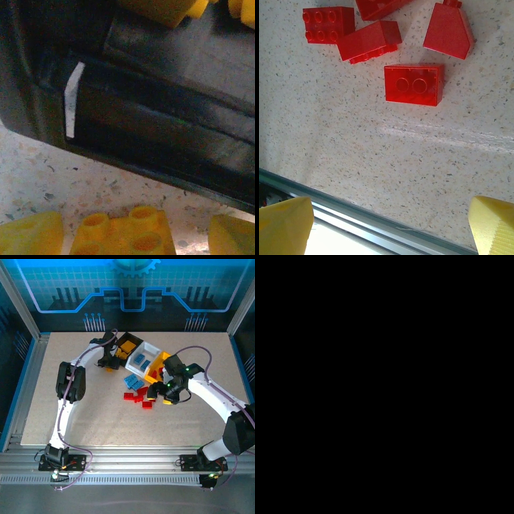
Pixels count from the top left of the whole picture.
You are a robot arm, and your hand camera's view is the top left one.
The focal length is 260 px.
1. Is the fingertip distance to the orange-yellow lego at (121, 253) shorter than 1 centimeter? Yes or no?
no
